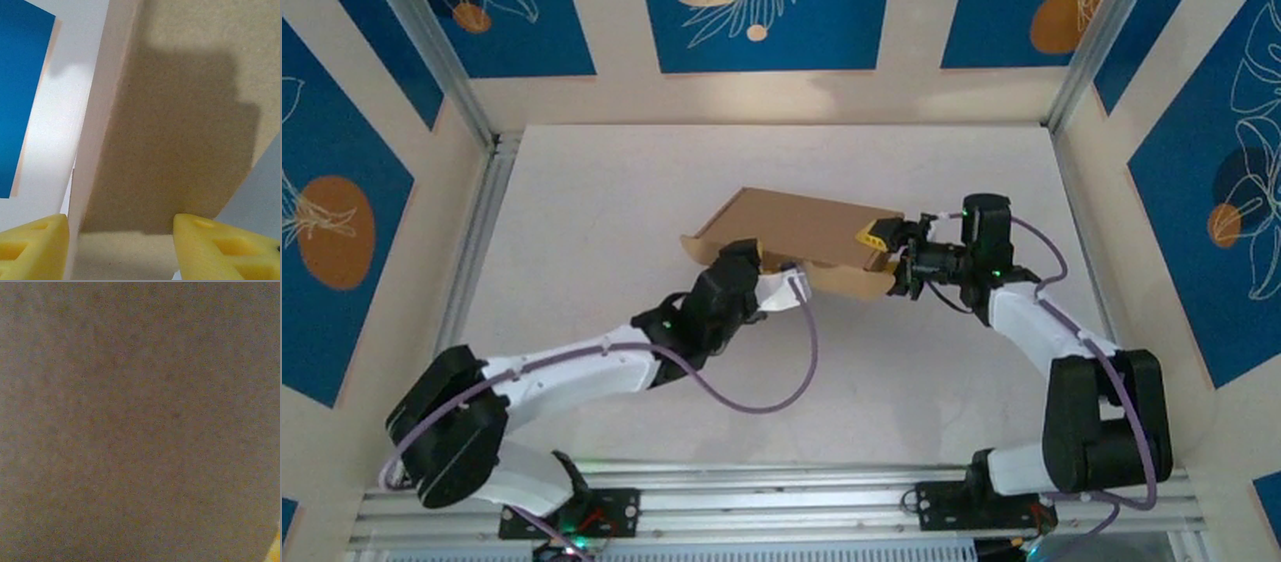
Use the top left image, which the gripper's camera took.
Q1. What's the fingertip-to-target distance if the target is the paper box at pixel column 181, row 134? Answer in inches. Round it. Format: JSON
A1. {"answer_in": 2}

